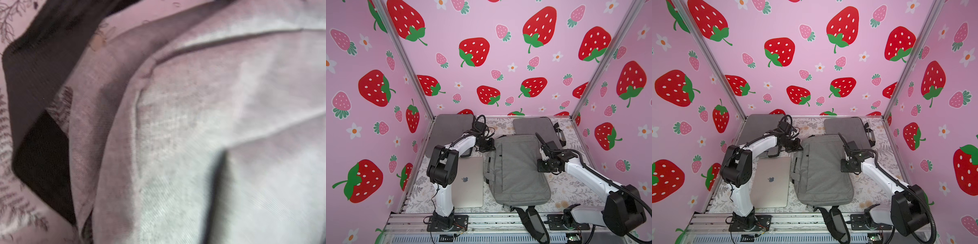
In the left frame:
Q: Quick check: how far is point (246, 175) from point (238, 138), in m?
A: I'd say 0.016 m.
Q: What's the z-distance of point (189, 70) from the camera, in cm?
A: Around 8.3 cm.
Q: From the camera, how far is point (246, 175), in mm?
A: I'd say 104 mm.
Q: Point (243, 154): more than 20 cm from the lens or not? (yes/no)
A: No
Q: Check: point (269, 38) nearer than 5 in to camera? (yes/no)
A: Yes
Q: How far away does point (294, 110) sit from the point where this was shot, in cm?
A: 11.2 cm or so.
